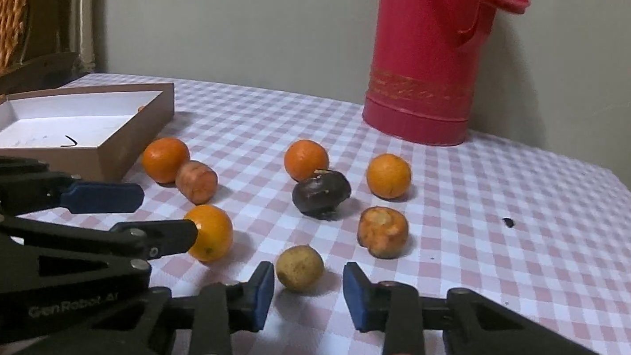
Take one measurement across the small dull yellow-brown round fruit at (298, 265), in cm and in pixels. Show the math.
Physical span ≈ 2.5 cm
Edge pixels: (291, 247), (309, 291)
Apparent span = sqrt((309 - 291)^2 + (291 - 247)^2) = 48 px
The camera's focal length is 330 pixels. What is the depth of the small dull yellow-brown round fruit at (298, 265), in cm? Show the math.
Depth = focal length * physical span / apparent span = 330 * 2.5 / 48 = 17.2 cm
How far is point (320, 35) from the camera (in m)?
0.515
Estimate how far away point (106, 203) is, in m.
0.160
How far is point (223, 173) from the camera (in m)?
0.288
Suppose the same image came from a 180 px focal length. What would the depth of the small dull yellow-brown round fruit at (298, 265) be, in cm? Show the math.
Depth = focal length * physical span / apparent span = 180 * 2.5 / 48 = 9.4 cm
